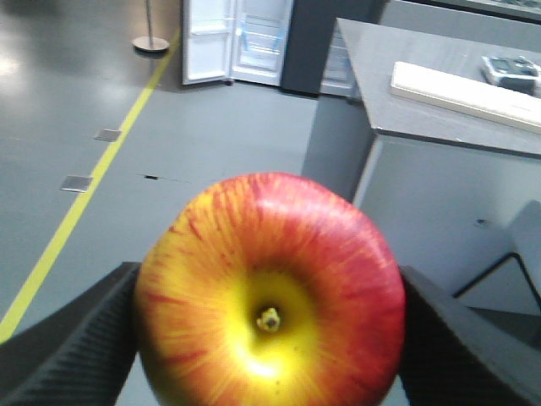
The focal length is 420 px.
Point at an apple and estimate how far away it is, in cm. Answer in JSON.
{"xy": [269, 299], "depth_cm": 10.3}
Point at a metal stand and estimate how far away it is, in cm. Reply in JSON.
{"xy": [149, 44], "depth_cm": 337.2}
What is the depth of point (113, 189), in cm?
201.3
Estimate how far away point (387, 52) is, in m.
1.306
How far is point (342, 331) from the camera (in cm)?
9.7
